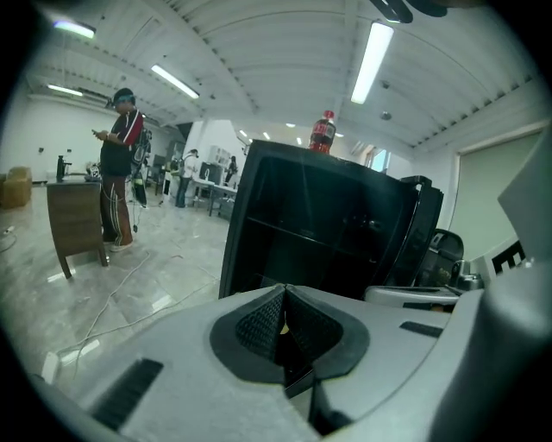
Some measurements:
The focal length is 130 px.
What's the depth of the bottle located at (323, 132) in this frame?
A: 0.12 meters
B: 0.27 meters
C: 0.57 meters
B: 0.27 meters
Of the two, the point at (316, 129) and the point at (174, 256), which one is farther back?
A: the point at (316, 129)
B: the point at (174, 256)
B: the point at (174, 256)
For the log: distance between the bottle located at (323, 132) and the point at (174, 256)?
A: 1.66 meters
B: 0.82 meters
A: 1.66 meters
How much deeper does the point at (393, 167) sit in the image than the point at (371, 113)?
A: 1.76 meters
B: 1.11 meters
B: 1.11 meters
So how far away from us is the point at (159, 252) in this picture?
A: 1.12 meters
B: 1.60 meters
A: 1.12 meters
